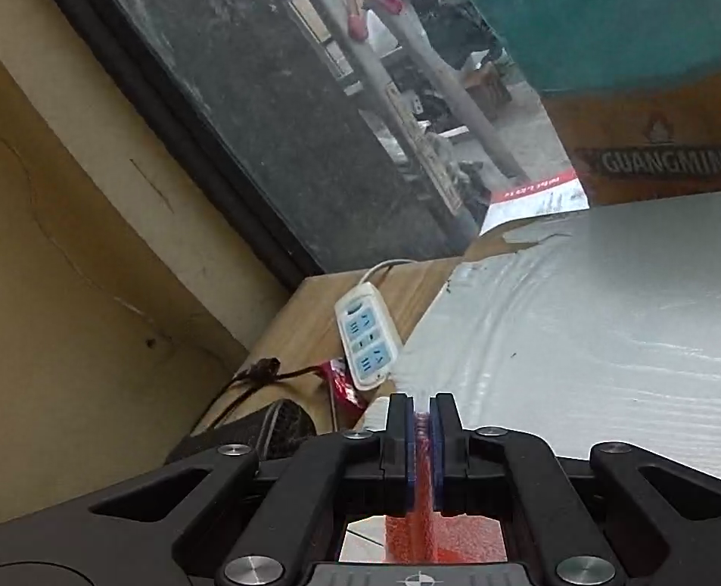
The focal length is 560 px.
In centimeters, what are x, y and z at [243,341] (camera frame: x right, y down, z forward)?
(-16.7, 6.9, 79.8)

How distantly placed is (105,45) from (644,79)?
0.638 meters

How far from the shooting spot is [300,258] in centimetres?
80.8

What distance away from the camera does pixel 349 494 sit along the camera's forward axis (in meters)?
0.092

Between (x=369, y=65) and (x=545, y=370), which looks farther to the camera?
(x=369, y=65)

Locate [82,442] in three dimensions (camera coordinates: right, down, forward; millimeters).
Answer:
(-400, 213, 721)

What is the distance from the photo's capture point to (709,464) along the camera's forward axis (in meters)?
0.240

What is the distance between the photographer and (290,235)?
2.602 ft

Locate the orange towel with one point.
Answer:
[421,535]

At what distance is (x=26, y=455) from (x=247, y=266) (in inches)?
16.68

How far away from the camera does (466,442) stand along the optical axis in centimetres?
10.1

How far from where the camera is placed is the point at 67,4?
59.8 cm

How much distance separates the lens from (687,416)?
0.269m

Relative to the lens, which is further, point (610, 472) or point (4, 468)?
point (4, 468)

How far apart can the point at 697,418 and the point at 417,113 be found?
1.380 feet

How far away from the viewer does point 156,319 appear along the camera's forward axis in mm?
802

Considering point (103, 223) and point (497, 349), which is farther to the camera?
point (103, 223)

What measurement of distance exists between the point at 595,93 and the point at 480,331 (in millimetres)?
271
